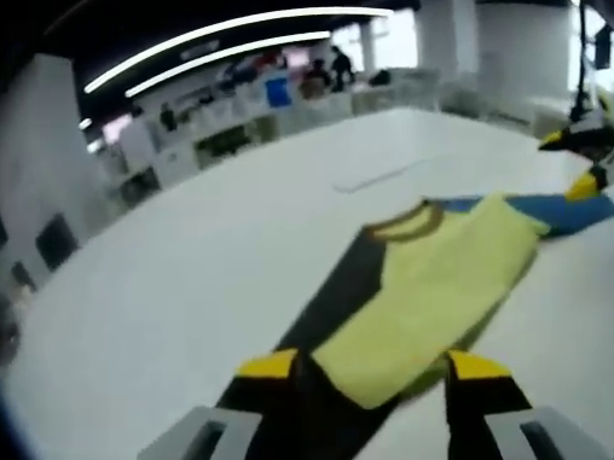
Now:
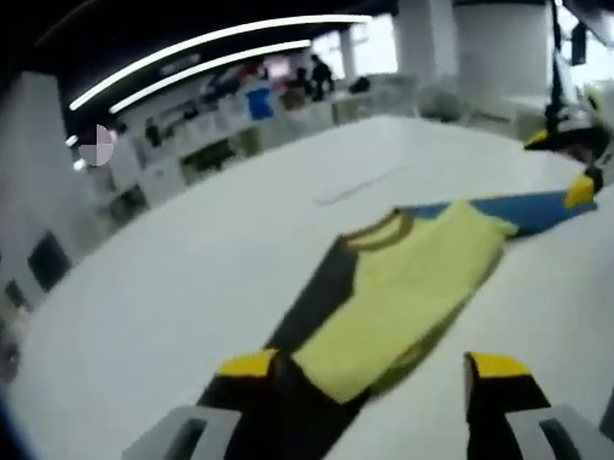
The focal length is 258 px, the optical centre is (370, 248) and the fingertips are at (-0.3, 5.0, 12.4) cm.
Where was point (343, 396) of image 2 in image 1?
[371, 401]
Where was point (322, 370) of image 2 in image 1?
[347, 371]
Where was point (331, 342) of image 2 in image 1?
[357, 340]
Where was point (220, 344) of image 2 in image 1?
[233, 336]
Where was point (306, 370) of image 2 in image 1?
[328, 370]
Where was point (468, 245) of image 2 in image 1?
[502, 242]
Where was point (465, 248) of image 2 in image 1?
[500, 245]
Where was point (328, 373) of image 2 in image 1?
[353, 375]
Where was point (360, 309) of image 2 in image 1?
[389, 305]
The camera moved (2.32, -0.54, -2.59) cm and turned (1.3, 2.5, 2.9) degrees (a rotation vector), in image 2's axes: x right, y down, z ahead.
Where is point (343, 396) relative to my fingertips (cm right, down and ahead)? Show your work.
Same point in image 1: (371, 401)
Lens distortion: too large to triangulate
Estimated depth ≈ 20.2 cm
Right of the camera ≈ -2.4 cm
Down from the camera ≈ 13.2 cm
From the fingertips = (right, down, depth) − fingertips = (-2.4, 13.2, 20.2) − (-0.3, 5.0, 12.4) = (-2.1, 8.2, 7.8) cm
Between the fingers? no
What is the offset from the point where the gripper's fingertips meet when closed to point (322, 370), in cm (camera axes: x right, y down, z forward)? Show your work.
Same point in image 1: (347, 371)
Lens distortion: too large to triangulate
Estimated depth ≈ 21.6 cm
Right of the camera ≈ -4.5 cm
Down from the camera ≈ 11.2 cm
From the fingertips = (right, down, depth) − fingertips = (-4.5, 11.2, 21.6) − (-0.3, 5.0, 12.4) = (-4.2, 6.2, 9.2) cm
Between the fingers? no
